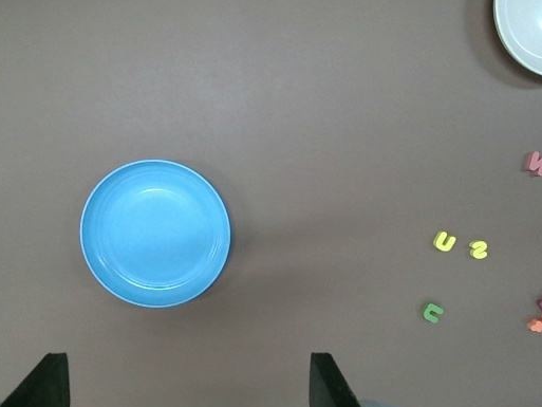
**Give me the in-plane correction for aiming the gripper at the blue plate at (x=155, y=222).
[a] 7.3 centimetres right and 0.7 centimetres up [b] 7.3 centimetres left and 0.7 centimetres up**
[b]

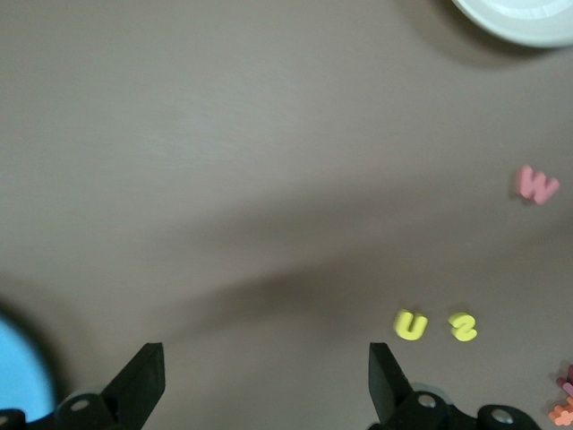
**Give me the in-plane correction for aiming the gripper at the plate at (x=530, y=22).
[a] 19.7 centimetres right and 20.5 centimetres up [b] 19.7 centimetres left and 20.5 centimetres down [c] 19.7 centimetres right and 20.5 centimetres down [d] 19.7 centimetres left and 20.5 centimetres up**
[a]

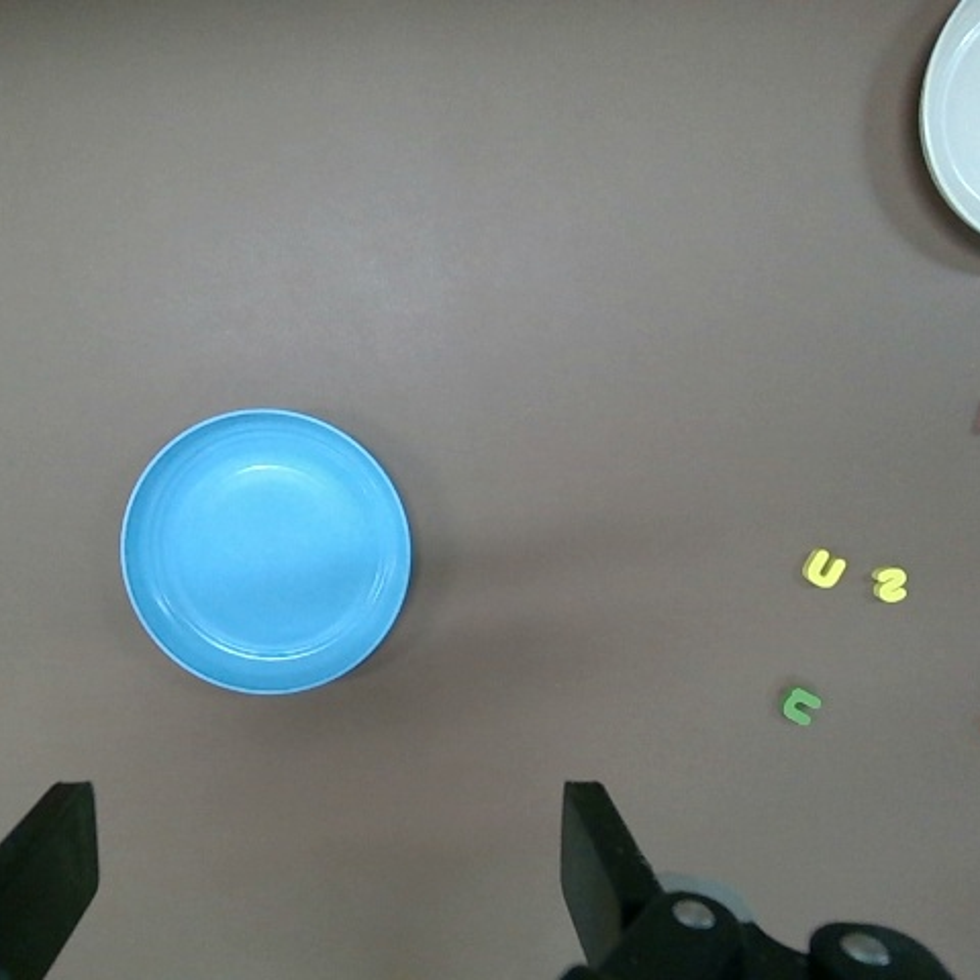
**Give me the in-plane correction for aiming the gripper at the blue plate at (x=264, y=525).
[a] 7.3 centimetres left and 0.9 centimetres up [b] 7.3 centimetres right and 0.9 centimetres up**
[a]

